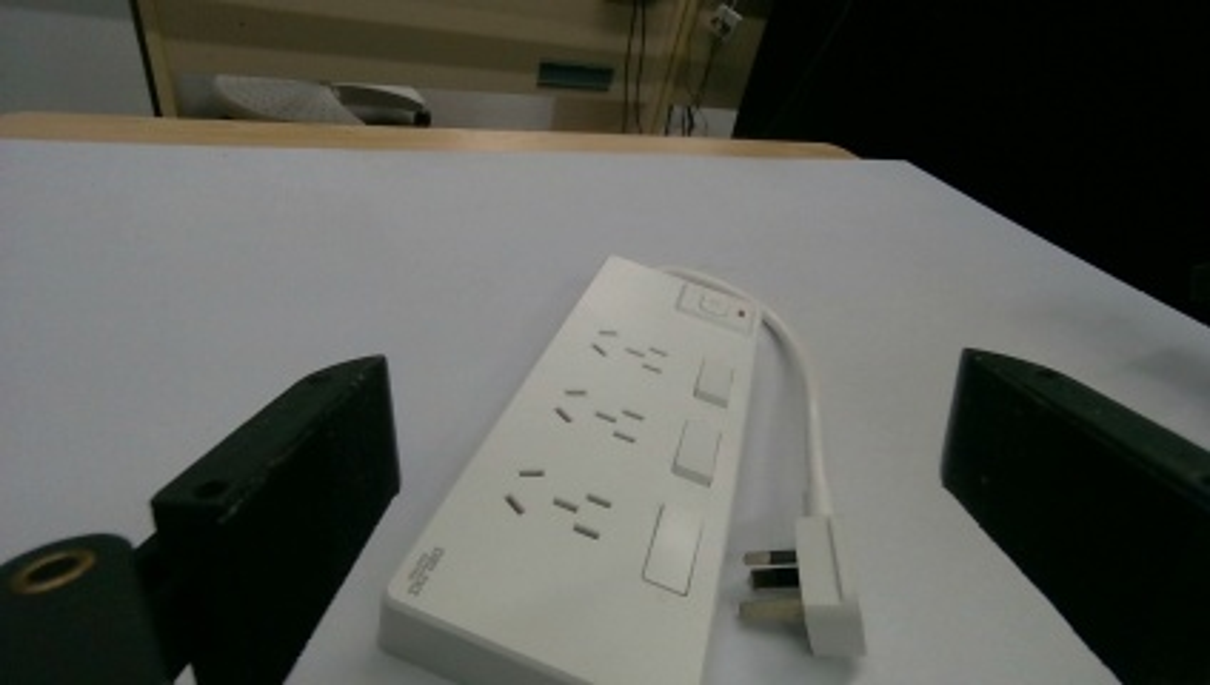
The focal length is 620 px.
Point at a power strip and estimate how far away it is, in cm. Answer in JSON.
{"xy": [552, 589], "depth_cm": 17.0}
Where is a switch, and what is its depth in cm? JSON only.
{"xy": [677, 523], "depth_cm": 19.6}
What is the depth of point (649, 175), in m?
0.502
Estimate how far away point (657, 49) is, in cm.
171.1
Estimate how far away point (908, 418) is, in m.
0.313
